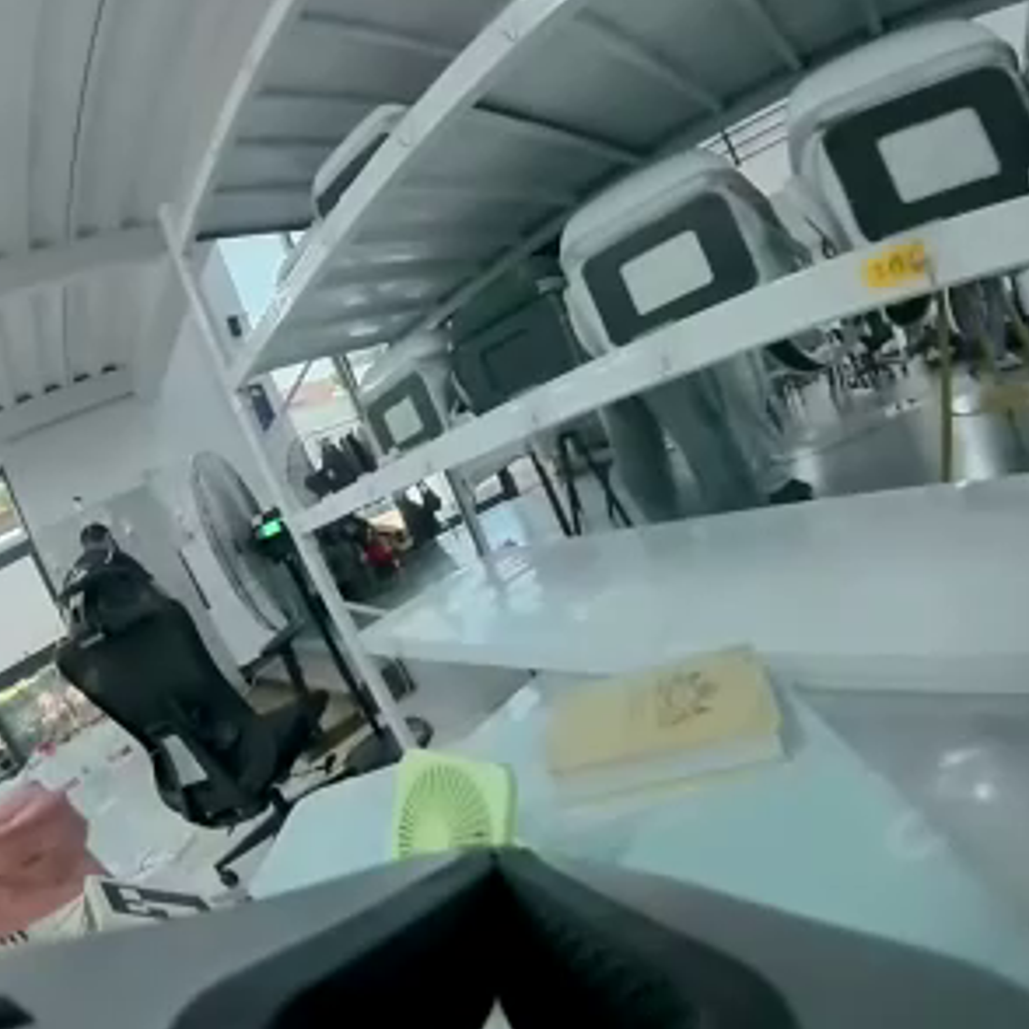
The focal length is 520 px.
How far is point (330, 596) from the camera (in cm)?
142.8
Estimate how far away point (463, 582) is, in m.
1.55
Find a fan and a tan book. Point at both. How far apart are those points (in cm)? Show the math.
Fan: at (456, 803), depth ≈ 37.7 cm
Tan book: at (698, 715), depth ≈ 45.7 cm
Gap in the image plane ≈ 21.9 cm
Depth gap = 45.7 − 37.7 = 8.0 cm
Straight-line distance = √(gap in the image plane² + depth gap²) = √(21.9² + 8.0²) = 23.3 cm
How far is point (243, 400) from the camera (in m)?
1.28
